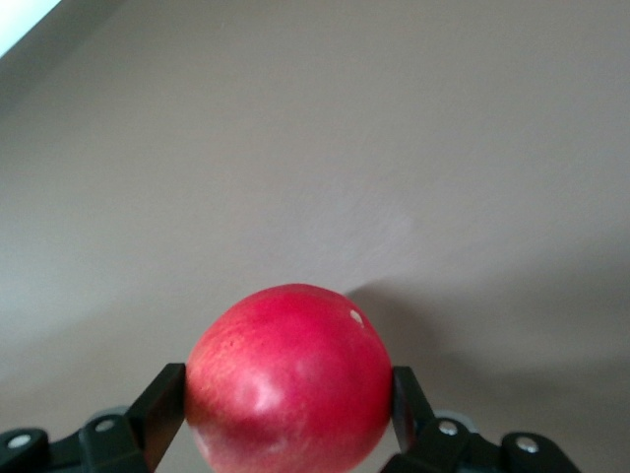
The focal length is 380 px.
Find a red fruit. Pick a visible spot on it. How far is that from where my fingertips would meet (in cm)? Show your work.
Where the fingertips would meet: pixel (292, 376), depth ≈ 16.4 cm
Red fruit: pixel (289, 373), depth ≈ 12.6 cm
Forward = object depth − fingertip depth = 12.6 − 16.4 = -3.8 cm
Right of the fingertips ≈ 0.2 cm
Down from the fingertips ≈ -1.5 cm
Straight-line distance = √(forward² + right² + down²) = √((-3.8)² + 0.2² + (-1.5)²) = 4.1 cm
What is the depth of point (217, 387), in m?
0.131
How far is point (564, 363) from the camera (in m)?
0.177
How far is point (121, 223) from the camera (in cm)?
29.8
